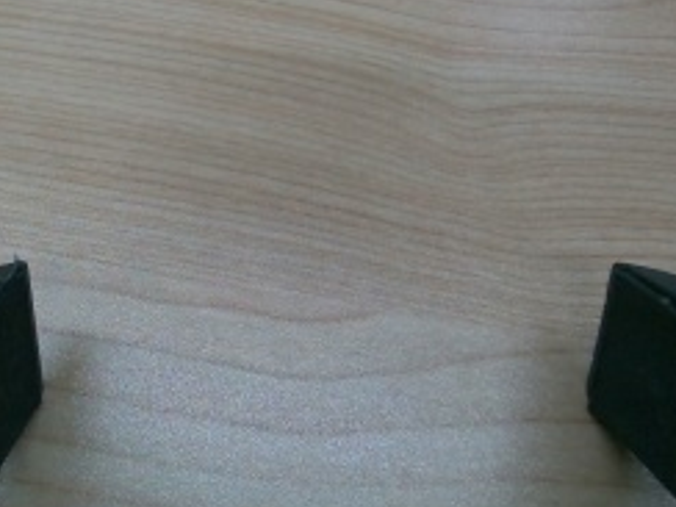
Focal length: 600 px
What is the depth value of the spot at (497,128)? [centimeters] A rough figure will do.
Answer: 13 centimeters
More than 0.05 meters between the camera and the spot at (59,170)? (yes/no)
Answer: yes
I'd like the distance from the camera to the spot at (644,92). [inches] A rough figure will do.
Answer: 5 inches
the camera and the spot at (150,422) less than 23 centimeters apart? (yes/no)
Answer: yes
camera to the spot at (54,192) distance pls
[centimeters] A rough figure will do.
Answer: 11 centimeters
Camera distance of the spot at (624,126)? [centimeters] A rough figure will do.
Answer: 13 centimeters
